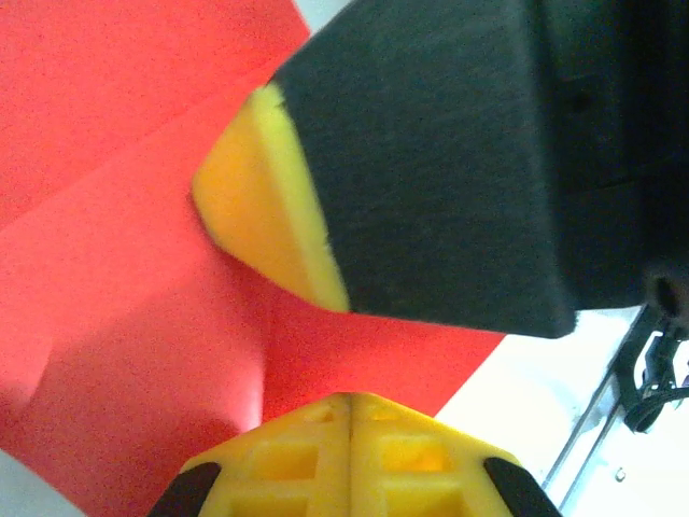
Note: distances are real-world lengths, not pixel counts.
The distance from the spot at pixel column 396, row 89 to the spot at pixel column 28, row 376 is 79 millimeters.
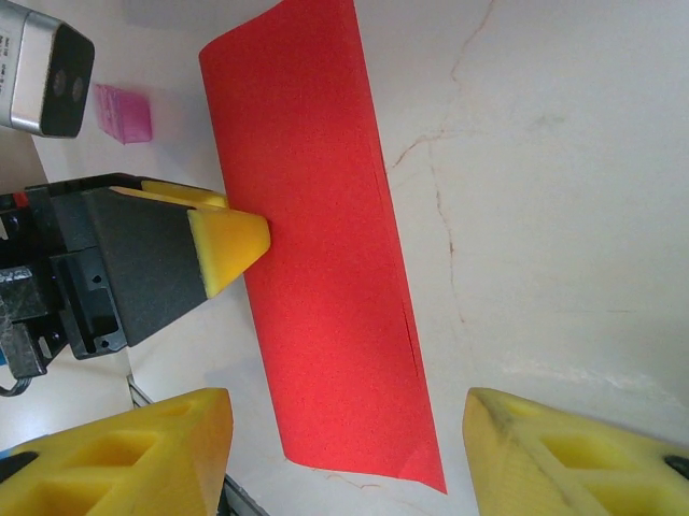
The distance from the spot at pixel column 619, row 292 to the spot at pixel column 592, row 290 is 6 millimeters.
